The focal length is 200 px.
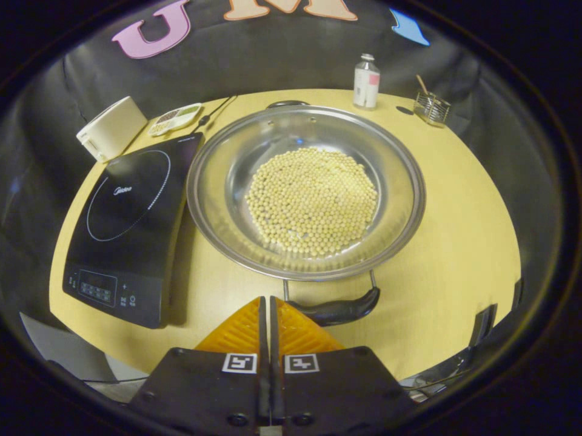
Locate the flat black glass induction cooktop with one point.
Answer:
[128, 224]

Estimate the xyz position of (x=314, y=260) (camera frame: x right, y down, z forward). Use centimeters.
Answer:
(2.6, 5.2, 20.6)

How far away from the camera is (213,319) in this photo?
0.181 meters

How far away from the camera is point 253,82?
1.475 ft

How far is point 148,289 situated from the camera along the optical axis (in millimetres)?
150

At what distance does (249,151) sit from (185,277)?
216mm

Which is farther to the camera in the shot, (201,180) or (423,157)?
(423,157)

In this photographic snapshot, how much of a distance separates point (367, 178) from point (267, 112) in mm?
186

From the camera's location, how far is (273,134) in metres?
0.273

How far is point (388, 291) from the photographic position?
0.643 ft

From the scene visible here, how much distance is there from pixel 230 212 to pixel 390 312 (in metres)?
0.237

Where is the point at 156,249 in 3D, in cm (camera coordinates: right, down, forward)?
(-14.8, 4.0, 17.6)

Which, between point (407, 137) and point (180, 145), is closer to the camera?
point (180, 145)

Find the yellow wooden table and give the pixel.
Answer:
(456,230)

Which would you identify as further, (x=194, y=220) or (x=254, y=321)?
(x=194, y=220)

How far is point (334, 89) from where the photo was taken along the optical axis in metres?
0.491

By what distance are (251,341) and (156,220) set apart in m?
0.199

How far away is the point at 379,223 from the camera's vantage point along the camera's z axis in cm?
22.0

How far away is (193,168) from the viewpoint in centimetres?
20.6
